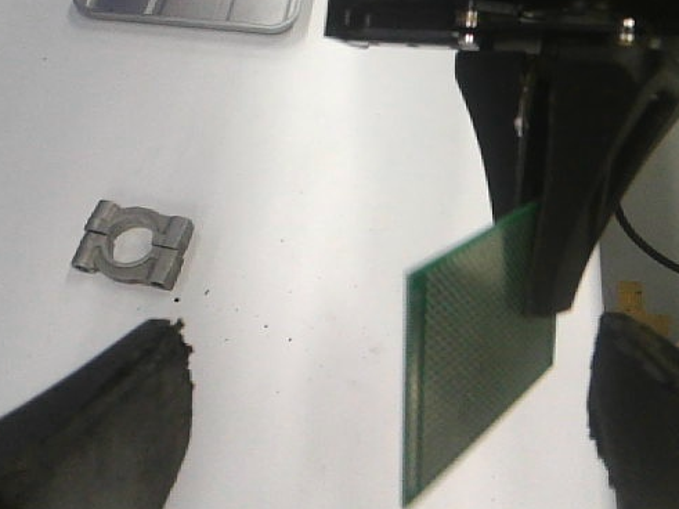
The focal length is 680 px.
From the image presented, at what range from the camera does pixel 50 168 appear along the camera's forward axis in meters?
0.393

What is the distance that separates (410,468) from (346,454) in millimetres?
169

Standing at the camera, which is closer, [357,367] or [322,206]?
[357,367]

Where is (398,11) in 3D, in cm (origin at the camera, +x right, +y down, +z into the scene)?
(1.7, -6.9, 18.9)

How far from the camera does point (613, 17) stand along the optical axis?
0.496 feet

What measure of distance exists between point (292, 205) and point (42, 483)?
301 mm

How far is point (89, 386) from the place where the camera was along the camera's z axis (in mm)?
91

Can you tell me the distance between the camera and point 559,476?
0.998ft

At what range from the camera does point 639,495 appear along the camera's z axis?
0.318ft

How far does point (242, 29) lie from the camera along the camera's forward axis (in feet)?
1.406

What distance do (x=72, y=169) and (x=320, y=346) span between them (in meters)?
0.178

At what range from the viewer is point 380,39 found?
19.6 centimetres

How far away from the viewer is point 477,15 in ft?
0.564

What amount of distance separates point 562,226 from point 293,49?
0.967 feet

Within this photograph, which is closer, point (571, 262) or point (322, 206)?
point (571, 262)

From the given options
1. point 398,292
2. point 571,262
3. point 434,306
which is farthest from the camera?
point 398,292

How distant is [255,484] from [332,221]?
135mm

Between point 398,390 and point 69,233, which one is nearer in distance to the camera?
point 398,390

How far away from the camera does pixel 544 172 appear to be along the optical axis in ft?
0.577

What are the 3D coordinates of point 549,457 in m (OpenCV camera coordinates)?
(0.094, 0.091, 0.308)

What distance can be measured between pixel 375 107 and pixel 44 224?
194 millimetres

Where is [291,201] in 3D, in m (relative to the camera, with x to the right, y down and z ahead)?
(-0.027, -0.029, 0.375)

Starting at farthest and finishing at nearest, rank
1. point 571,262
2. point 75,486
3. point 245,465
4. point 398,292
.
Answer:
1. point 398,292
2. point 245,465
3. point 571,262
4. point 75,486
